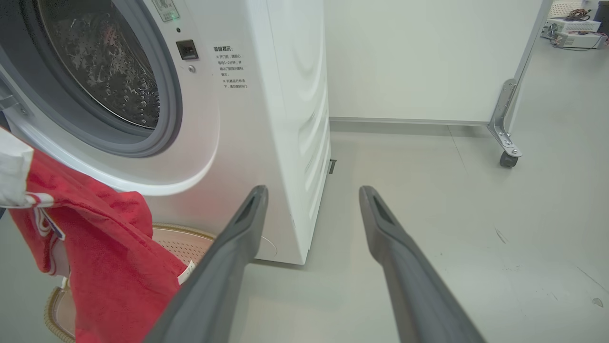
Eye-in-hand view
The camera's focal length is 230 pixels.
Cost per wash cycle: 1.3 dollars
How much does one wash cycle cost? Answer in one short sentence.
One wash cycle costs 1.3 dollars.
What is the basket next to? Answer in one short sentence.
The basket is next to the white washing machine.
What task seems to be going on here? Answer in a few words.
Handling laundry at a washing machine
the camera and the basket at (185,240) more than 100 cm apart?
Nope.
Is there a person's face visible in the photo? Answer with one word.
No
